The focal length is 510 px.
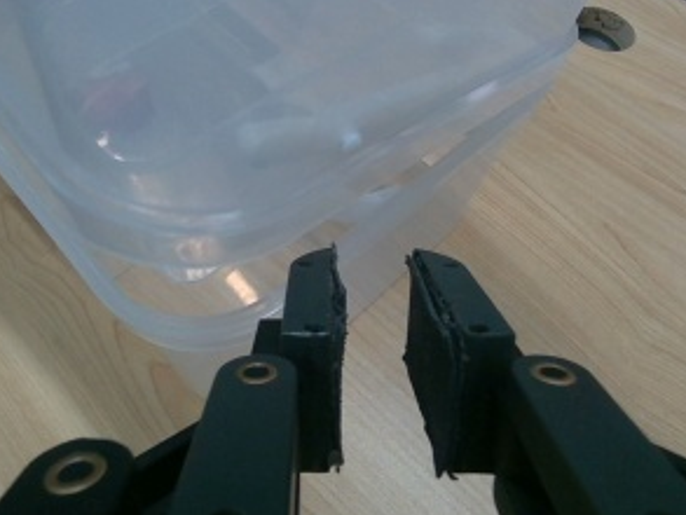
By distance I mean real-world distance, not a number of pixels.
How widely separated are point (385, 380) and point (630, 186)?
0.194m

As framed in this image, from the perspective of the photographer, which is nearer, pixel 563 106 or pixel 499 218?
pixel 499 218

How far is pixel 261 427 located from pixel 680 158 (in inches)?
13.66

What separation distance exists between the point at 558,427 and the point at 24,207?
10.98 inches

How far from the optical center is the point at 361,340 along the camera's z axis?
0.793 feet

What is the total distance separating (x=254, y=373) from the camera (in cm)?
7.4

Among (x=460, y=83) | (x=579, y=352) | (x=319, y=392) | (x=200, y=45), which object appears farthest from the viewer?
(x=460, y=83)

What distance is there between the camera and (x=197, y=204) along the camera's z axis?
0.280 meters

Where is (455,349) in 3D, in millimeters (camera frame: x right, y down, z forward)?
(18, 15, 81)

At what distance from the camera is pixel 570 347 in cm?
25.0

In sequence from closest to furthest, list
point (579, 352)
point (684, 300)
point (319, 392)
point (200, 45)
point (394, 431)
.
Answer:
point (319, 392)
point (394, 431)
point (579, 352)
point (684, 300)
point (200, 45)

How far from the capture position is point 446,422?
8.2 centimetres

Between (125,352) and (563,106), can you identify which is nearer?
(125,352)

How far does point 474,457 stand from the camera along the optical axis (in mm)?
81

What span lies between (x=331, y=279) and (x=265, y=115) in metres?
0.228

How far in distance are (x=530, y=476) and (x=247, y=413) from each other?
0.128 ft

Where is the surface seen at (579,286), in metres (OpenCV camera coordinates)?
(0.123, 0.015, 0.267)

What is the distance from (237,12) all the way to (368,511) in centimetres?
30.2

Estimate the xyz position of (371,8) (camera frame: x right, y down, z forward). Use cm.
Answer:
(1.9, -17.4, 35.6)

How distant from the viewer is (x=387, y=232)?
26.3 cm

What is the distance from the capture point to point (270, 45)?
0.326 m

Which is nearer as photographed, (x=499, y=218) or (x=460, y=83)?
(x=499, y=218)

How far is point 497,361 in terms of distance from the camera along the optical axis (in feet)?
0.256
